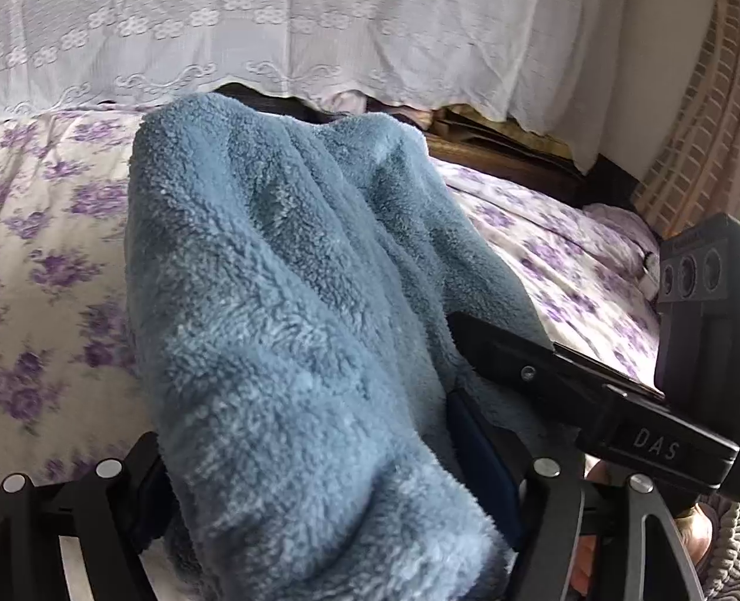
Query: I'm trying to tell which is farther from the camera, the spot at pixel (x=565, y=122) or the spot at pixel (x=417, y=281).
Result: Of the pair the spot at pixel (x=565, y=122) and the spot at pixel (x=417, y=281), the one farther out is the spot at pixel (x=565, y=122).
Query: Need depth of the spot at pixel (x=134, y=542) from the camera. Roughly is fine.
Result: Measured from the camera, the spot at pixel (x=134, y=542) is 2 in away.
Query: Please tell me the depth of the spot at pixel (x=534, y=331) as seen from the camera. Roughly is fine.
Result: The picture puts the spot at pixel (x=534, y=331) at a depth of 5 in.
